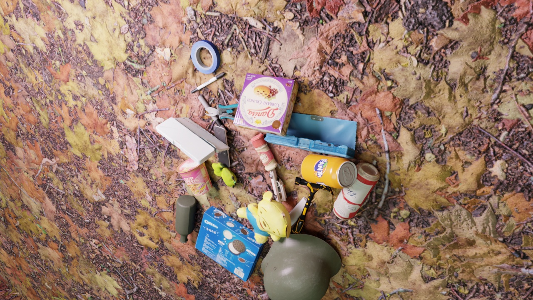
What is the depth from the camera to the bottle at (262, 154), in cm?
113.1
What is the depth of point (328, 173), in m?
0.963
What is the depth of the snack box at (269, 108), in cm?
101.5
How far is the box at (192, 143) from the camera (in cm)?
115.5
